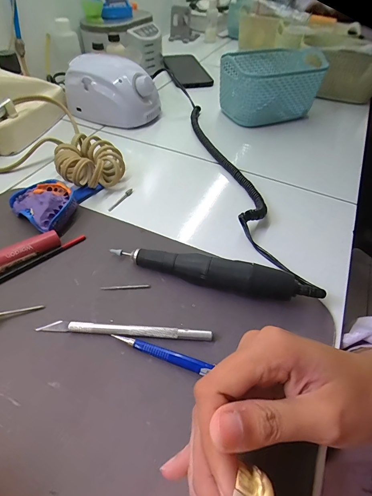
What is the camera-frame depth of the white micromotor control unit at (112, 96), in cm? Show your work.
Opposite edges: (65, 91), (158, 91)
Real span parallel to the image plane ≈ 15.6 cm
Span in pixels = 158 - 65 = 93 px
Focal length ≈ 290 px
Depth = focal length · real span / span in pixels = 290 · 15.6 / 93 = 48.6 cm
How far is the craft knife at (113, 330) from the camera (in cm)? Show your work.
Opposite edges: (45, 325), (212, 335)
Real span parallel to the image plane ≈ 13.5 cm
Span in pixels = √((212 - 45)² + (335 - 325)²) = 167 px
Depth = focal length · real span / span in pixels = 290 · 13.5 / 167 = 23.4 cm
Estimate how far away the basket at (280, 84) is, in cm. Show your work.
Opposite edges: (219, 71), (327, 71)
Real span parallel to the image plane ≈ 18.6 cm
Span in pixels = 327 - 219 = 108 px
Depth = focal length · real span / span in pixels = 290 · 18.6 / 108 = 49.9 cm
